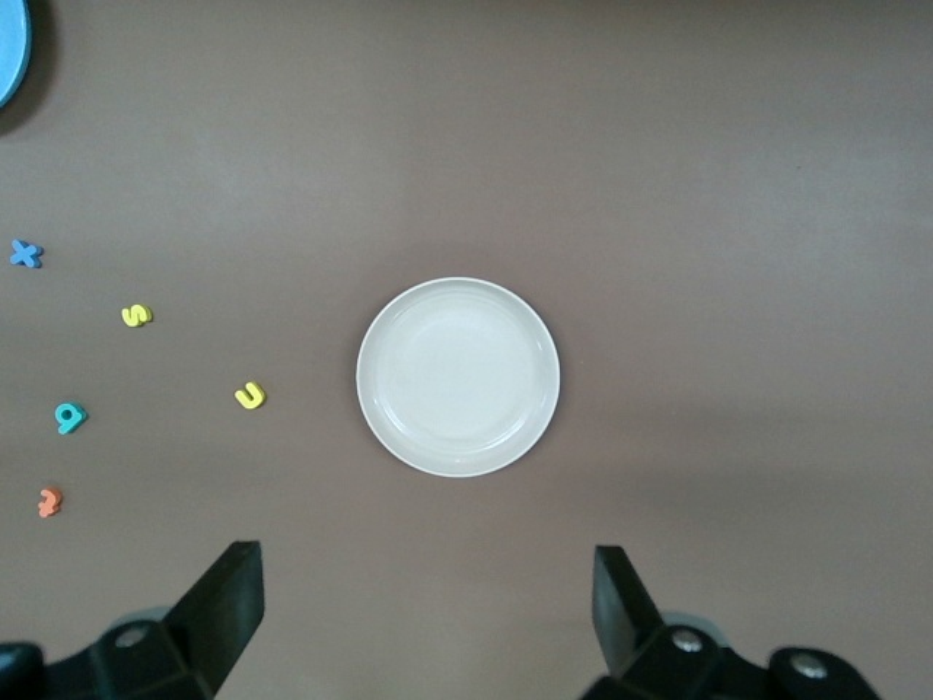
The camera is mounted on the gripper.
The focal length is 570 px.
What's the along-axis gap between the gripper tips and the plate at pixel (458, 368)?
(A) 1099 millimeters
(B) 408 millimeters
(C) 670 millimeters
B
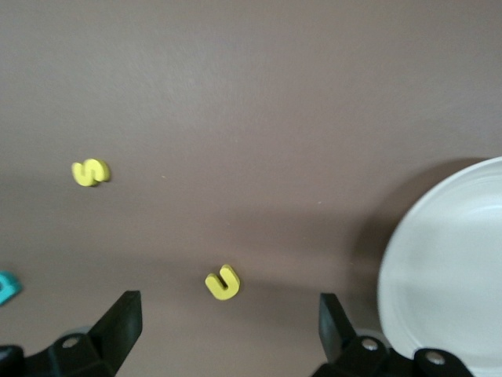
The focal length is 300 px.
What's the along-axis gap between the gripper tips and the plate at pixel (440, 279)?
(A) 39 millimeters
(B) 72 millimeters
B
